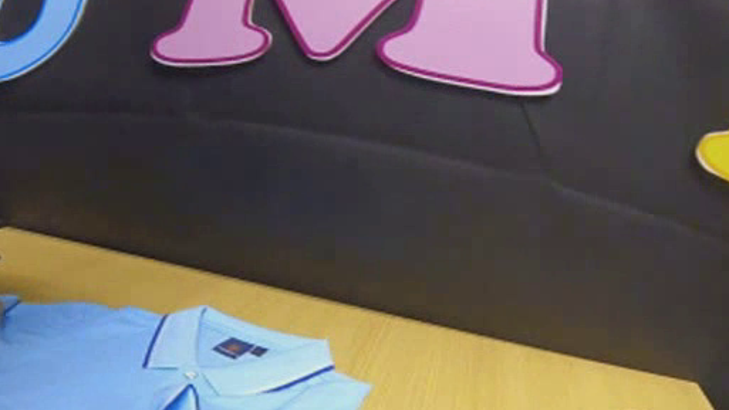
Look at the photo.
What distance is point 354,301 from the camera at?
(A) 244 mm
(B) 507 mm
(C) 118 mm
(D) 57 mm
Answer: (B) 507 mm
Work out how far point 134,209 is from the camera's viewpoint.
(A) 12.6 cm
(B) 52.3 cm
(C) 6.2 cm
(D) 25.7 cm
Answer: (B) 52.3 cm
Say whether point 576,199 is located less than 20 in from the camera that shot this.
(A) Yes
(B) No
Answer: (A) Yes
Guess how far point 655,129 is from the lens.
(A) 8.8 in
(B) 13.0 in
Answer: (B) 13.0 in
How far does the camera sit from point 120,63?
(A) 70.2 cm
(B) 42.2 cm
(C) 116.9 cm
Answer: (B) 42.2 cm
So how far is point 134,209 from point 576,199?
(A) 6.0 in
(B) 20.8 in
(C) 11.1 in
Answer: (B) 20.8 in
